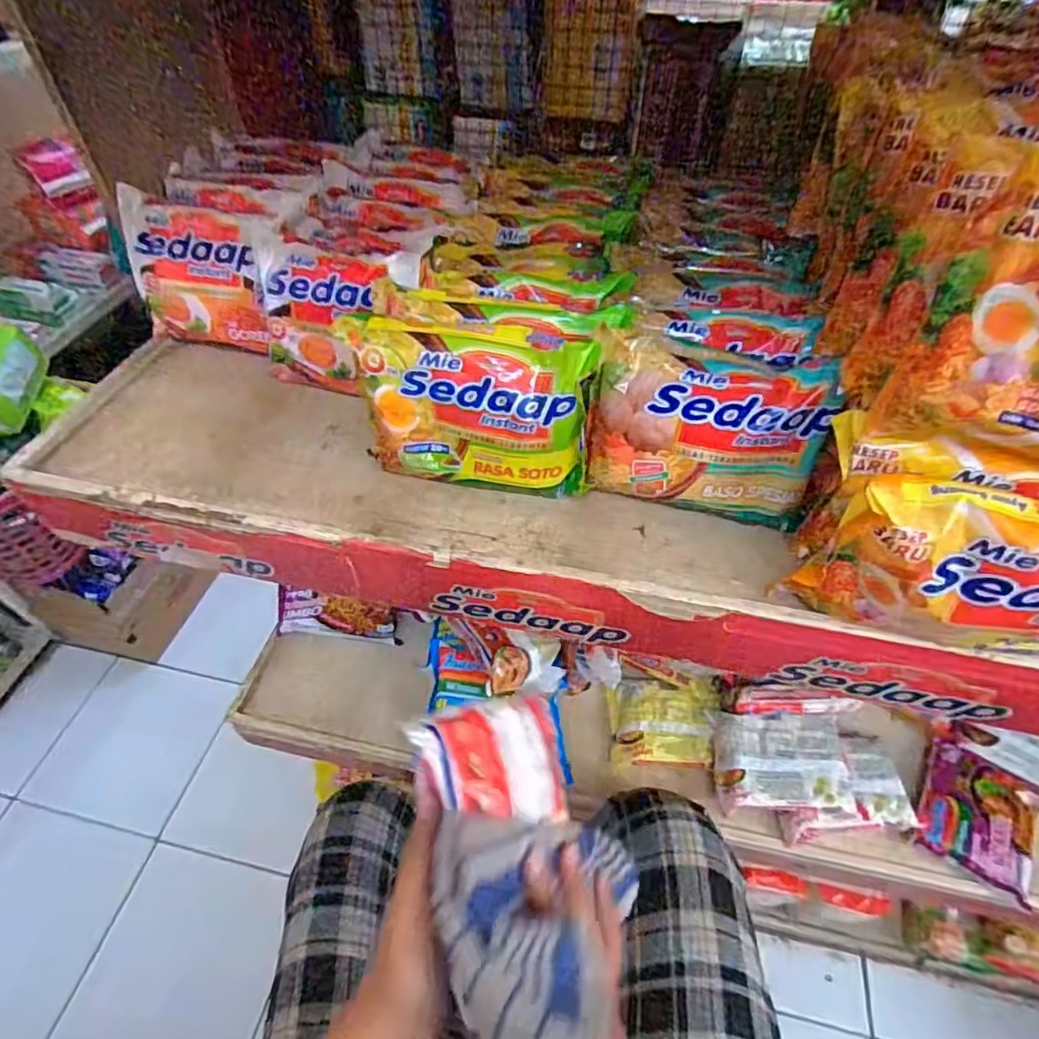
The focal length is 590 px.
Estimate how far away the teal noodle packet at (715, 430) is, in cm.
34.1
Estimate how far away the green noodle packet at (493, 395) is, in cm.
35.1
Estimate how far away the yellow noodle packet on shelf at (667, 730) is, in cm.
66.5
